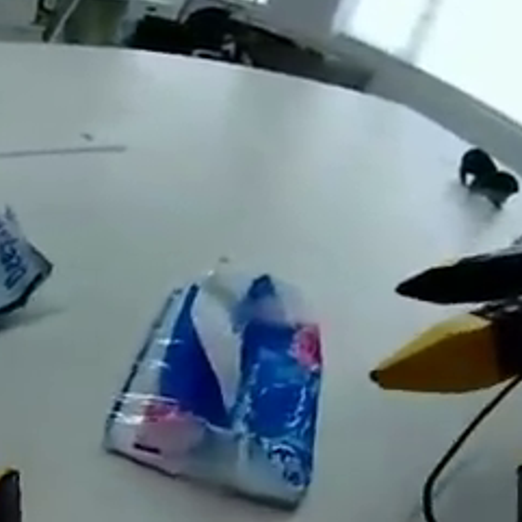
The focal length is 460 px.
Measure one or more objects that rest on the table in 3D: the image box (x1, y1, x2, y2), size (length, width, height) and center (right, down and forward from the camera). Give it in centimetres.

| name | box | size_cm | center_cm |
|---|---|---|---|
| blue wet wipes pack | [104, 271, 323, 507] | [13.7, 10.8, 5.1] | [-1.3, 5.7, 24.7] |

